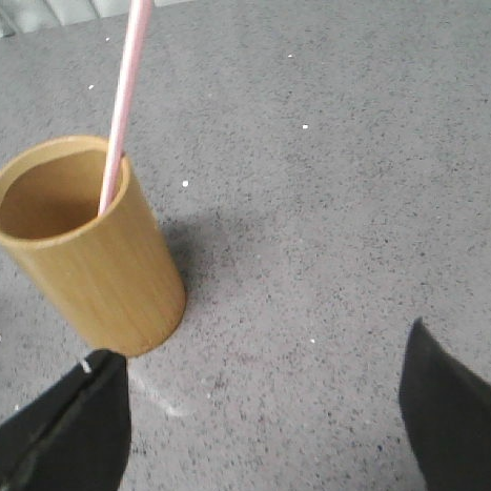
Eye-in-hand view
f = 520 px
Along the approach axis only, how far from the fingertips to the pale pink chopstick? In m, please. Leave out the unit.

0.148

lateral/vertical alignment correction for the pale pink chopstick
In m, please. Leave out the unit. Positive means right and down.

(-0.060, -0.059)

